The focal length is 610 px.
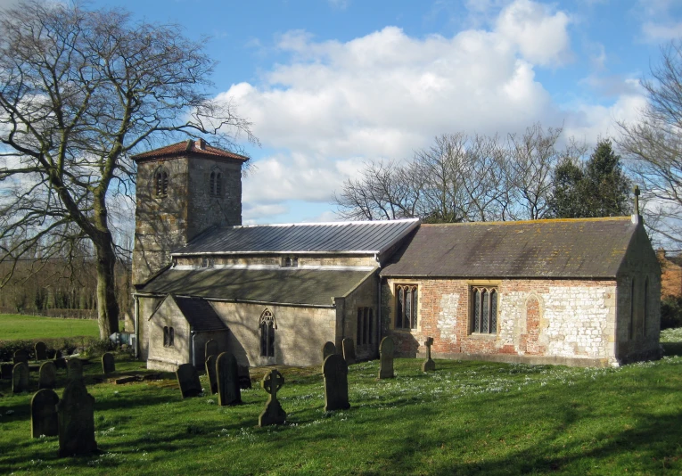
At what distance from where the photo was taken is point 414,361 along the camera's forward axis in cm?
2295

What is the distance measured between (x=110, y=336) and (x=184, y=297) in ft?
26.3

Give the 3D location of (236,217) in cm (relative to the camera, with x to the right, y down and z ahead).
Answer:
(-644, -129, 3778)

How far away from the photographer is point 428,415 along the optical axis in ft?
40.1

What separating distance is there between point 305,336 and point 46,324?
37894 mm

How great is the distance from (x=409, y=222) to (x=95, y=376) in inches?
573

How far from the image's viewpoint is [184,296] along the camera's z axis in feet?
95.8

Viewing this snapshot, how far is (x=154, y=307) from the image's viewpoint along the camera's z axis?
31656 mm

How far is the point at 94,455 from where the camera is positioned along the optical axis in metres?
11.3

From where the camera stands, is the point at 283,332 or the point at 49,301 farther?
the point at 49,301

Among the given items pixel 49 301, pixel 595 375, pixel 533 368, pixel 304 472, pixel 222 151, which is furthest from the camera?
pixel 49 301

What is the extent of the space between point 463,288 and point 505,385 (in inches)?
302

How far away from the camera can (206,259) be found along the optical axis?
3291 cm

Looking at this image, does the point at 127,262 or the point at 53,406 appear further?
the point at 127,262

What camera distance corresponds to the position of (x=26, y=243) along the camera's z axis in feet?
99.2

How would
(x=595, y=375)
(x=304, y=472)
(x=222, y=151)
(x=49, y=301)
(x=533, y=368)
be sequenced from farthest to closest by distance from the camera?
(x=49, y=301), (x=222, y=151), (x=533, y=368), (x=595, y=375), (x=304, y=472)

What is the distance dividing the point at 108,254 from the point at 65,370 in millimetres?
9772

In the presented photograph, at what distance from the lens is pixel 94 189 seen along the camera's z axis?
1270 inches

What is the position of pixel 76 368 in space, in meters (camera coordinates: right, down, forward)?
(-8.32, 4.11, 19.23)

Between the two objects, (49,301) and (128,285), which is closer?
(128,285)

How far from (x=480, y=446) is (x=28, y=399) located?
1418cm

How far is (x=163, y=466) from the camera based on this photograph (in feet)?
33.9

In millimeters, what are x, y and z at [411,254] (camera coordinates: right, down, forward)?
(2976, 697, 25859)
